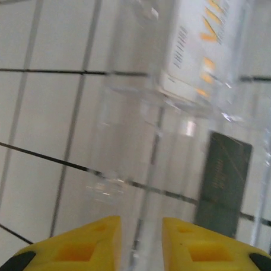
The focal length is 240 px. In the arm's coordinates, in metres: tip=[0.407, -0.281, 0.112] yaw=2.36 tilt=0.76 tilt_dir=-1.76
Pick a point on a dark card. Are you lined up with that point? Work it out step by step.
Dark card: at (225, 178)
Where the gripper would land if lowered vertically: (201, 204)
Gap right in the image ≈ 0.027 m
Gap up in the image ≈ 0.020 m
Image right, in the arm's axes = (cos(yaw), sin(yaw)) = (cos(2.36), sin(2.36)) = (-0.710, 0.704)
Image up, in the arm's axes = (-sin(yaw), cos(yaw)) = (-0.704, -0.710)
Move = gap right · image right + gap up · image up = 0.027 · (-0.710, 0.704) + 0.020 · (-0.704, -0.710) = (-0.033, 0.005) m
Target = tip + move = (0.407, -0.281) + (-0.033, 0.005) = (0.374, -0.276) m
Distance to move = √((-0.033)² + 0.005²) = 0.033 m
Lined up (within 0.02 m)? 0.033 ≥ 0.02, so no
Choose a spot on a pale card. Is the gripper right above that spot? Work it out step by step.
Pale card: at (204, 48)
Where the gripper would land if lowered vertically: (201, 204)
Gap right in the image ≈ 0.024 m
Gap up in the image ≈ 0.083 m
Image right, in the arm's axes = (cos(yaw), sin(yaw)) = (cos(2.36), sin(2.36)) = (-0.710, 0.704)
Image up, in the arm's axes = (-sin(yaw), cos(yaw)) = (-0.704, -0.710)
Move = gap right · image right + gap up · image up = 0.024 · (-0.710, 0.704) + 0.083 · (-0.704, -0.710) = (-0.075, -0.042) m
Target = tip + move = (0.407, -0.281) + (-0.075, -0.042) = (0.332, -0.323) m
Distance to move = √((-0.075)² + (-0.042)²) = 0.086 m
Lined up (within 0.02 m)? 0.086 ≥ 0.02, so no
